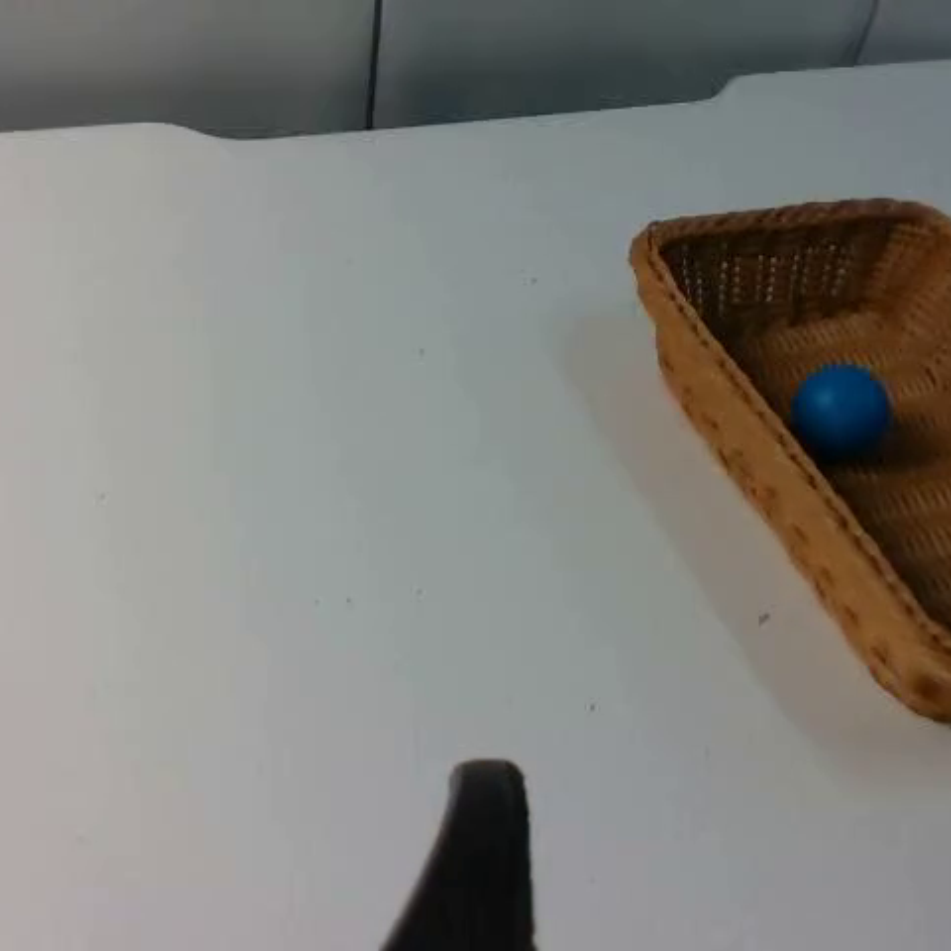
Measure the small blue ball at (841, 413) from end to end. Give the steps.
True size ≈ 4.5 cm
Opposite edges: (841, 365), (841, 460)
Apparent size = 460 − 365 = 95 px
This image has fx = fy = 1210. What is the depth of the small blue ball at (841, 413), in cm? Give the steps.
Distance from the camera = focal length × true size ÷ apparent size = 1210 × 4.5 ÷ 95 = 57.3 cm
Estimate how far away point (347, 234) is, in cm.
69.8
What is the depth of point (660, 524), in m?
0.564
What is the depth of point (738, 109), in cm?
87.1
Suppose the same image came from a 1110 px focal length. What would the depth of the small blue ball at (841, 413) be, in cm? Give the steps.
Distance from the camera = focal length × true size ÷ apparent size = 1110 × 4.5 ÷ 95 = 52.6 cm
